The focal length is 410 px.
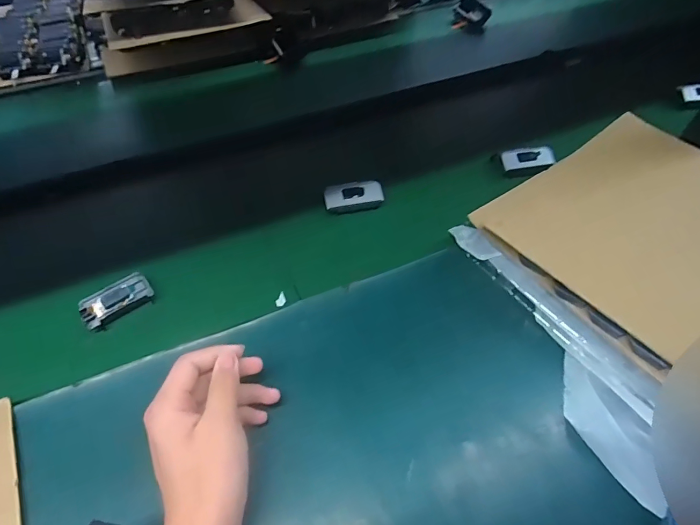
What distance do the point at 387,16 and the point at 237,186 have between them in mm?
512

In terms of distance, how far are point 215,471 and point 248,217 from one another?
56.6cm

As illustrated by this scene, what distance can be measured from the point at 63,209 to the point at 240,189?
0.971 feet

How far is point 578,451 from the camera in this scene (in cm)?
37.3

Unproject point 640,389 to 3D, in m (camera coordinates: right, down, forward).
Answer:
(0.263, 0.116, 0.398)

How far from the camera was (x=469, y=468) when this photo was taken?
14.19 inches

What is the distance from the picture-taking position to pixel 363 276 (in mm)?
480

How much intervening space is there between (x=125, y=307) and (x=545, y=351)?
436 millimetres

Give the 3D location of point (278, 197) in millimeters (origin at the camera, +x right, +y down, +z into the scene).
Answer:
(-142, -126, 786)

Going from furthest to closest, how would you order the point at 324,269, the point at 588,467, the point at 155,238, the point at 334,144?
the point at 334,144 → the point at 155,238 → the point at 324,269 → the point at 588,467

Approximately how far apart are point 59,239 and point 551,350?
699mm

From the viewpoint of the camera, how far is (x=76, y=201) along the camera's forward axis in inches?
24.92

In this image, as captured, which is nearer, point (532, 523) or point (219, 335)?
point (532, 523)

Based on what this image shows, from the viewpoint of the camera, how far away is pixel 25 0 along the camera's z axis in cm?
84.1

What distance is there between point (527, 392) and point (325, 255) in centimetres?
26.4

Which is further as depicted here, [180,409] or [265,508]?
[265,508]

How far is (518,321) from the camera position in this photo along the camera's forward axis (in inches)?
17.56

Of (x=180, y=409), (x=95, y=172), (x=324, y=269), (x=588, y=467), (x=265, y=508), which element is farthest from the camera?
(x=95, y=172)

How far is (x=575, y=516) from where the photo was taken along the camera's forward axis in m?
0.342

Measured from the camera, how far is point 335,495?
33.7 centimetres

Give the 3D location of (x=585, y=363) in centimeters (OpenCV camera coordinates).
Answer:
(22.3, 9.6, 41.1)

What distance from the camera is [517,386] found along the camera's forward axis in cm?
40.5
